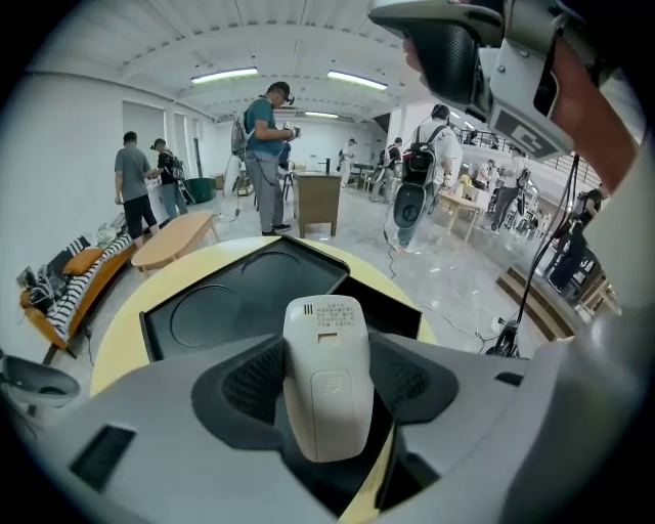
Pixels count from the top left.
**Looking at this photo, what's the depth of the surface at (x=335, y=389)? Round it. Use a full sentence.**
The surface at (x=335, y=389) has a depth from the camera of 3 inches.

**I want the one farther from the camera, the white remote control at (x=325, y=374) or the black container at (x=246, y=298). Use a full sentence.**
Checking the white remote control at (x=325, y=374) against the black container at (x=246, y=298), the farther from the camera turns out to be the black container.

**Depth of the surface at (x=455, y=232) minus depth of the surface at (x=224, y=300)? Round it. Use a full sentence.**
Seen from the camera, the surface at (x=455, y=232) lies further off than the surface at (x=224, y=300) by about 100 inches.

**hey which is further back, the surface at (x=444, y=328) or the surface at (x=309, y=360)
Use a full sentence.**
Between the surface at (x=444, y=328) and the surface at (x=309, y=360), the more distant from the lens is the surface at (x=444, y=328).

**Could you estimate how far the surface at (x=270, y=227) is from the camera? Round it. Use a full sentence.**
The z-distance from the camera to the surface at (x=270, y=227) is 75 inches.

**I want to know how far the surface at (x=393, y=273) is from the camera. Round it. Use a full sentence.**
From where the picture was taken, the surface at (x=393, y=273) is about 60 inches away.

